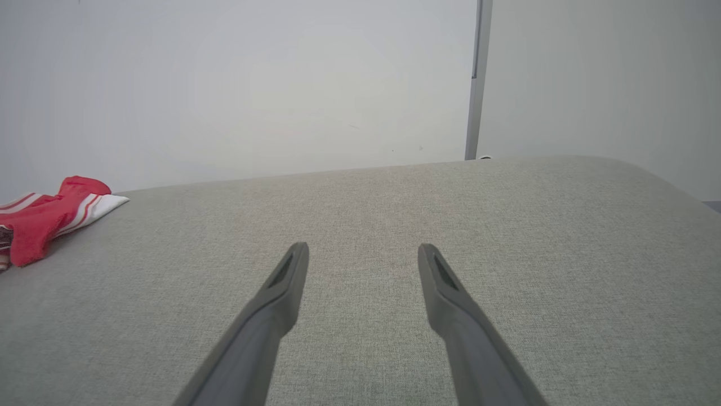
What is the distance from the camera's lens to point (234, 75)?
58.5 cm

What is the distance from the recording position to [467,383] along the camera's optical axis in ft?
0.21

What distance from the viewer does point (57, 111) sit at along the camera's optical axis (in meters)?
0.65

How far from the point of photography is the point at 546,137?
64.4 cm

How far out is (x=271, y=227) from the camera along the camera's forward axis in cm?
31.8

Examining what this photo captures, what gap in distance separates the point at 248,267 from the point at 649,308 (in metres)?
0.33

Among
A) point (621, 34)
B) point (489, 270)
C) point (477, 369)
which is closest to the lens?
point (477, 369)

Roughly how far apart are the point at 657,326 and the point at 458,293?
205mm

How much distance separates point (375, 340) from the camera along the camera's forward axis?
0.637ft

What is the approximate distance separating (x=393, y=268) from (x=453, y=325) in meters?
0.17

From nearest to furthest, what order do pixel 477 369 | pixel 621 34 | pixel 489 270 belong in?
pixel 477 369 → pixel 489 270 → pixel 621 34

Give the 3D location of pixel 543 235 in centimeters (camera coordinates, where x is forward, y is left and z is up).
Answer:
(25.9, -17.3, -1.2)

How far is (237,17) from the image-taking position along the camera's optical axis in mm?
526

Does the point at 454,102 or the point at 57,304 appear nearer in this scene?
the point at 57,304

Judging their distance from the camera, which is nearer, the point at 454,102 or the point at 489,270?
the point at 489,270

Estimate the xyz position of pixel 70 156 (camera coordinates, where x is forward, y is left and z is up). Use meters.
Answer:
(0.718, 0.789, 0.183)

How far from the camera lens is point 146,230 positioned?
0.35 meters

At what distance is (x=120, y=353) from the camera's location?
0.691 feet

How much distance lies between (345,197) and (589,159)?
369 mm

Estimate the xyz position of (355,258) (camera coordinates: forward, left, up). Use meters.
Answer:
(0.260, 0.005, -0.032)

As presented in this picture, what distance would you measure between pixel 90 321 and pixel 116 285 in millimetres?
42

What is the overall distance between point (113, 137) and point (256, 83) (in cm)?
42.1

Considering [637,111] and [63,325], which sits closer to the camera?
[63,325]
